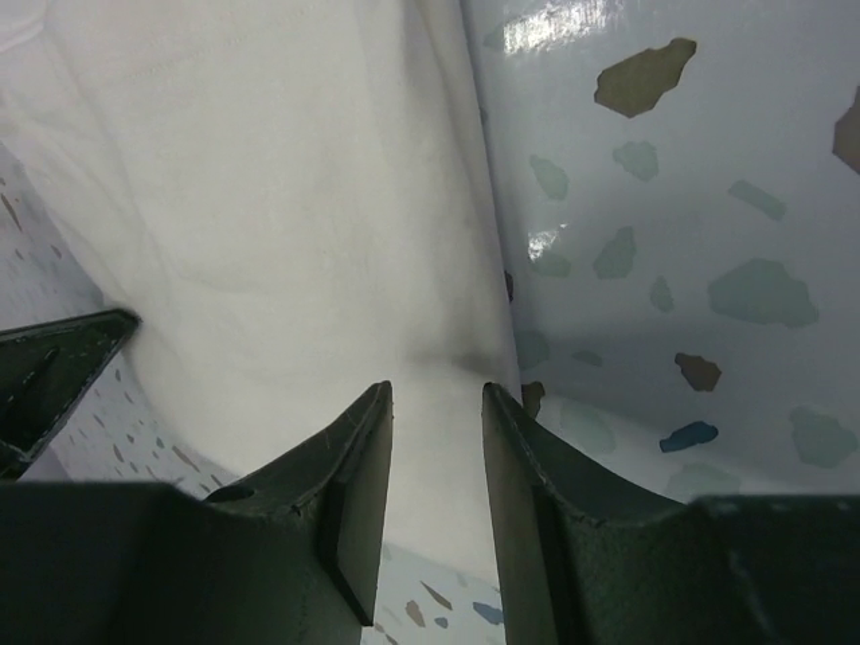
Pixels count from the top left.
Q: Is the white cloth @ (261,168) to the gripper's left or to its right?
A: left
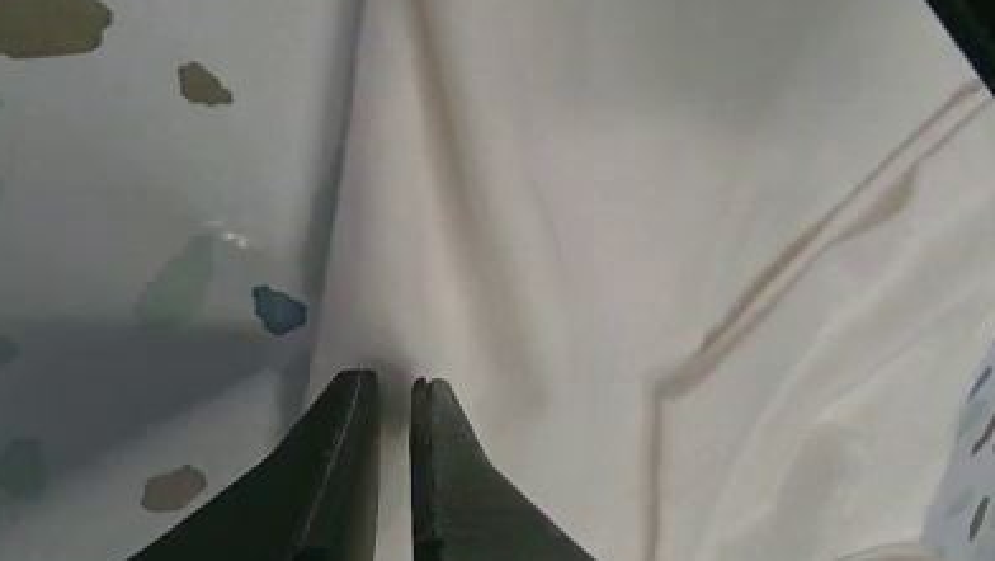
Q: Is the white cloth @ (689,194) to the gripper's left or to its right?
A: right
